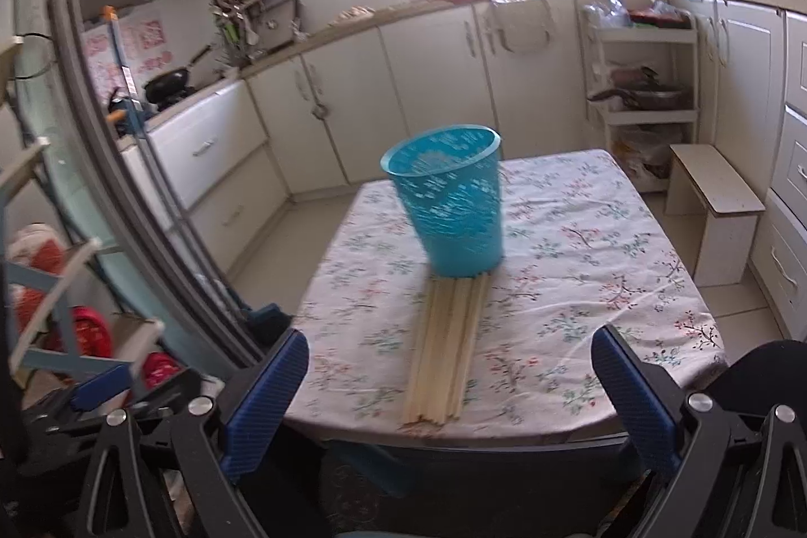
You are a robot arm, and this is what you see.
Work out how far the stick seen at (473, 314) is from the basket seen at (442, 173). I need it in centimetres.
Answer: 16 centimetres or so.
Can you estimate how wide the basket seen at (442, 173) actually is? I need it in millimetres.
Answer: Something like 107 millimetres.
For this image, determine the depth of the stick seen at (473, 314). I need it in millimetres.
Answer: Somewhere near 381 millimetres.
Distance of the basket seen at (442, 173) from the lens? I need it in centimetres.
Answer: The camera is 34 centimetres from the basket seen at (442, 173).
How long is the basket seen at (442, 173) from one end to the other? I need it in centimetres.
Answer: That's around 19 centimetres.
